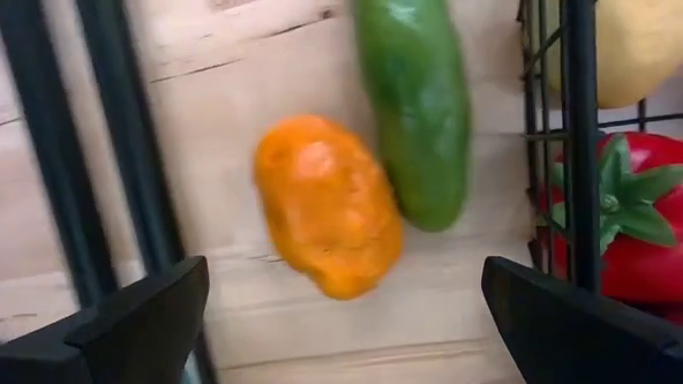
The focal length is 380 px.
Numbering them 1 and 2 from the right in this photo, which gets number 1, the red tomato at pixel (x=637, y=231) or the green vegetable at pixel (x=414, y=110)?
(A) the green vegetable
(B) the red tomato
(B) the red tomato
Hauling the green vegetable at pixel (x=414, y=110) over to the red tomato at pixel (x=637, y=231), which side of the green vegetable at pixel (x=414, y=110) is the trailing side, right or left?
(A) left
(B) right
(A) left
